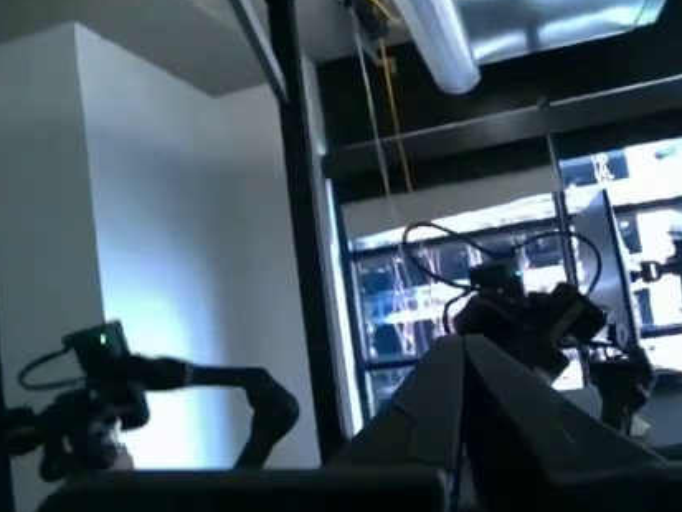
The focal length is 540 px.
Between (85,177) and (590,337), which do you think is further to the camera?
(85,177)

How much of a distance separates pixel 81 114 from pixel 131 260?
34.83 inches

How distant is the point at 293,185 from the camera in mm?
847

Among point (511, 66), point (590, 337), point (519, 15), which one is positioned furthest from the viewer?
point (511, 66)

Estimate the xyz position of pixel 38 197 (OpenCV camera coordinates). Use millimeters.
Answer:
(-1744, -340, 3380)

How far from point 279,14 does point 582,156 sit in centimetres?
305.6

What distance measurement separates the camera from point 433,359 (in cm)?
8.8

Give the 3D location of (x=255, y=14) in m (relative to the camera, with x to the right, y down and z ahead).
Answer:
(-0.123, -0.357, 0.817)

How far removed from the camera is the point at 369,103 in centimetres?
389.9

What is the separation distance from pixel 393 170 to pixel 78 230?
2.023 metres

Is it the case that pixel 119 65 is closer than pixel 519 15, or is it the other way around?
pixel 519 15

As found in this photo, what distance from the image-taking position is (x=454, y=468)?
2.35 inches

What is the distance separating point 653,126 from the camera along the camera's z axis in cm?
323.9

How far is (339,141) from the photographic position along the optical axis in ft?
13.050

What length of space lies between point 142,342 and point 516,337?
312.8cm

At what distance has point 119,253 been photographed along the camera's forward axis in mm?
3336

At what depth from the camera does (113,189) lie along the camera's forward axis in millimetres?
3404

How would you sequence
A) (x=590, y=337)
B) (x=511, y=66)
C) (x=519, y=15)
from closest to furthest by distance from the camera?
(x=590, y=337)
(x=519, y=15)
(x=511, y=66)

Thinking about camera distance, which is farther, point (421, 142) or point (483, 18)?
point (421, 142)

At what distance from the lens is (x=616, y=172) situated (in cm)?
331.5

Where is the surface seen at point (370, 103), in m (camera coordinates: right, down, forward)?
(0.229, -1.104, 3.897)

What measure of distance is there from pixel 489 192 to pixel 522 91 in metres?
0.704

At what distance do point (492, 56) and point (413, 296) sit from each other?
170.7cm
